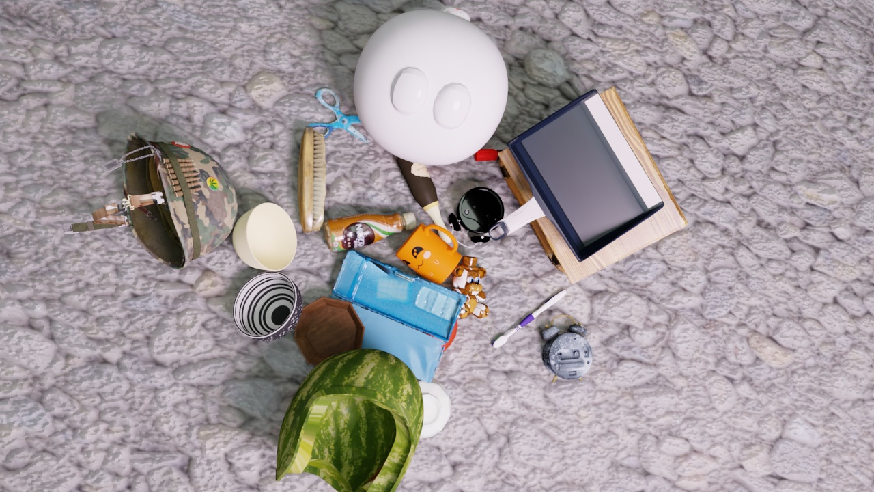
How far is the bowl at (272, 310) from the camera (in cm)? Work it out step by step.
Endpoints: (233, 306), (303, 306)
Actual size ~ 12.1 cm
Apparent size = 303 - 233 = 70 px
Focal length ~ 630 px
Depth = focal length * actual size / apparent size = 630 * 12.1 / 70 = 108.9 cm
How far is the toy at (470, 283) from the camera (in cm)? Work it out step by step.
Endpoints: (471, 256), (475, 317)
Actual size ~ 11.4 cm
Apparent size = sqrt((475 - 471)**2 + (317 - 256)**2) = 61 px
Depth = focal length * actual size / apparent size = 630 * 11.4 / 61 = 117.7 cm
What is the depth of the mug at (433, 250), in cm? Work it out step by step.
Endpoints: (411, 234), (454, 269)
Actual size ~ 10.1 cm
Apparent size = sqrt((454 - 411)**2 + (269 - 234)**2) = 55 px
Depth = focal length * actual size / apparent size = 630 * 10.1 / 55 = 115.7 cm
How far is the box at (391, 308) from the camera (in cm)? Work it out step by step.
Endpoints: (332, 293), (449, 340)
Actual size ~ 22.8 cm
Apparent size = sqrt((449 - 332)**2 + (340 - 293)**2) = 126 px
Depth = focal length * actual size / apparent size = 630 * 22.8 / 126 = 114.0 cm
